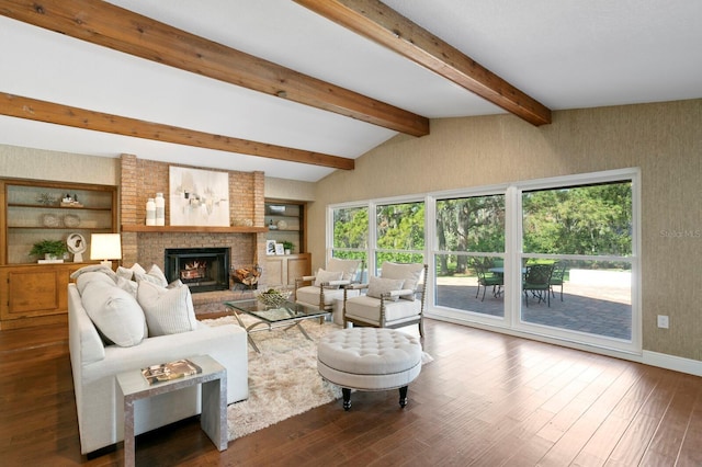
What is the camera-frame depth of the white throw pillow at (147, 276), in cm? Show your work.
Edges: (131, 269), (164, 276)
Real size across the view ≈ 37.9 cm
Apparent size = √((164 - 131)² + (276 - 269)²) = 34 px
Focal length ≈ 360 px
Depth = focal length · real size / apparent size = 360 · 37.9 / 34 = 401.3 cm
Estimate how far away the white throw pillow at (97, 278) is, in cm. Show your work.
Edges: (77, 289), (112, 278)
Real size across the view ≈ 32.7 cm
Apparent size = √((112 - 77)² + (289 - 278)²) = 37 px
Depth = focal length · real size / apparent size = 360 · 32.7 / 37 = 318.2 cm
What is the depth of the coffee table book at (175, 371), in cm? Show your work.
Edges: (144, 378), (199, 366)
Real size across the view ≈ 33.2 cm
Apparent size = √((199 - 144)² + (378 - 366)²) = 56 px
Depth = focal length · real size / apparent size = 360 · 33.2 / 56 = 213.4 cm
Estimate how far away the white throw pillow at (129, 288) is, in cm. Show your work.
Edges: (118, 278), (137, 291)
Real size across the view ≈ 19.7 cm
Apparent size = √((137 - 118)² + (291 - 278)²) = 23 px
Depth = focal length · real size / apparent size = 360 · 19.7 / 23 = 308.3 cm
